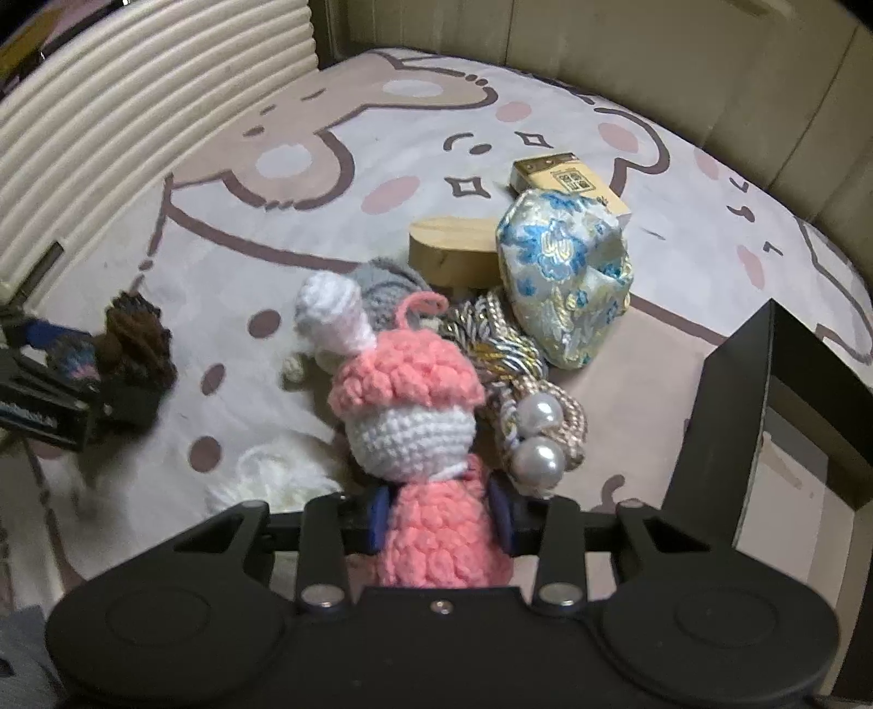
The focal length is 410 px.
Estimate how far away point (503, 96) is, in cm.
34.5
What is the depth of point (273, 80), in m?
0.37
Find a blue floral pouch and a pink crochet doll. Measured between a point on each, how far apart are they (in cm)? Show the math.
Blue floral pouch: at (562, 247), depth ≈ 17.0 cm
Pink crochet doll: at (407, 392), depth ≈ 11.6 cm
Gap in the image plane ≈ 8.9 cm
Depth gap = 17.0 - 11.6 = 5.4 cm
Total distance = √(gap in the image plane² + depth gap²) = √(8.9² + 5.4²) = 10.4 cm
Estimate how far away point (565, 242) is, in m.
0.17
